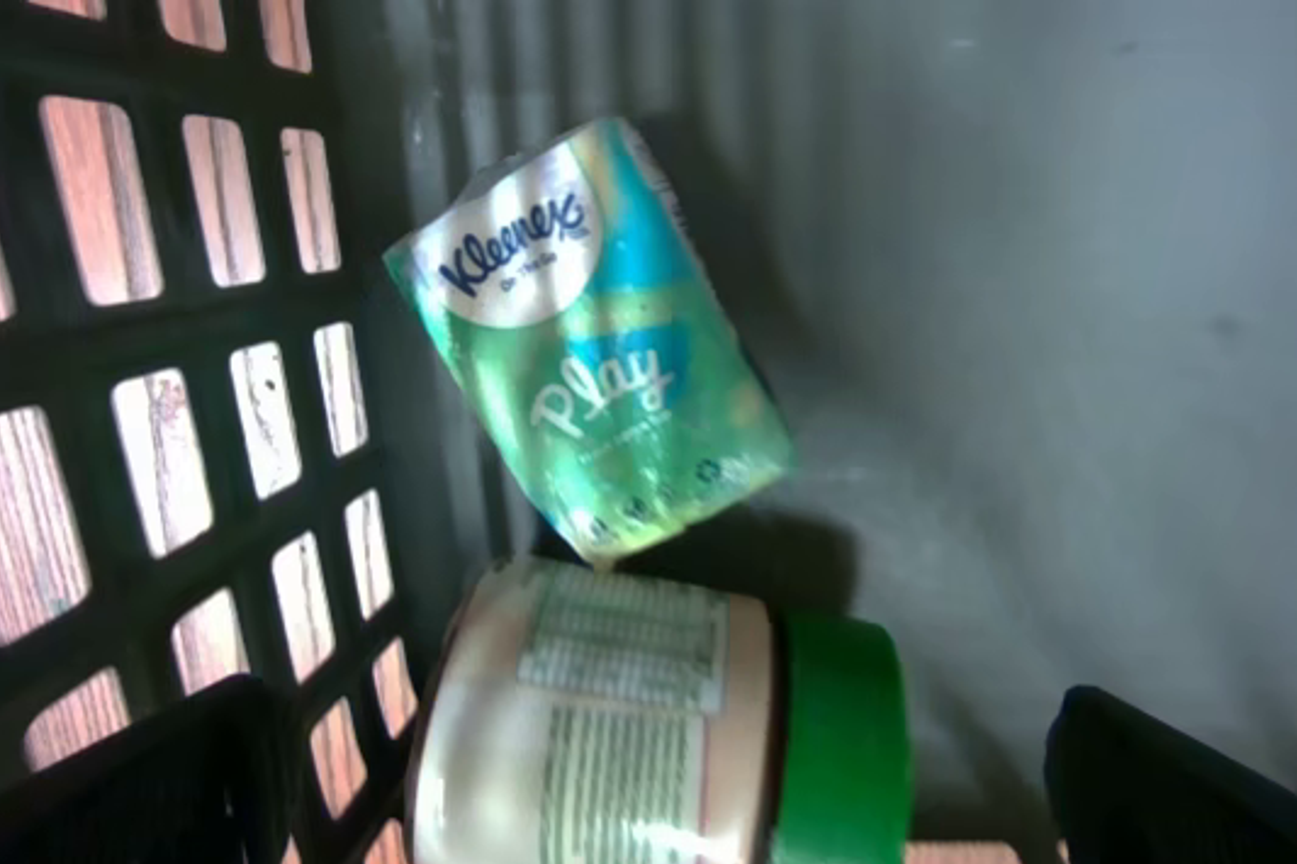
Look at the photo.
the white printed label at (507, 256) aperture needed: 3 cm
